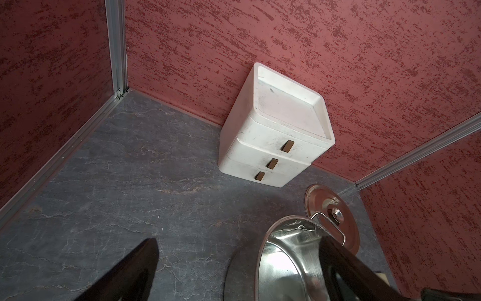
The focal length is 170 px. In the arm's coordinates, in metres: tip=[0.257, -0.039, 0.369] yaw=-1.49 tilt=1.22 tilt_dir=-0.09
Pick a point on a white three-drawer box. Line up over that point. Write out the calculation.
White three-drawer box: pixel (276, 133)
Going straight down, the gripper lands at: (163, 289)
Error right in the picture ≈ 0.173 m
Error up in the picture ≈ 0.292 m
Picture right, in the arm's axes = (cos(yaw), sin(yaw)) = (cos(-1.49), sin(-1.49)) = (0.081, -0.997)
Picture up, in the arm's axes = (-sin(yaw), cos(yaw)) = (0.997, 0.081)
Move = error right * picture right + error up * picture up = 0.173 * (0.081, -0.997) + 0.292 * (0.997, 0.081) = (0.305, -0.149) m
Goal = tip + move = (0.257, -0.039) + (0.305, -0.149) = (0.562, -0.188) m
Length of the move = sqrt(0.305^2 + (-0.149)^2) = 0.339 m
Lined up before the move (within 0.02 m)? 0.339 >= 0.02, so no
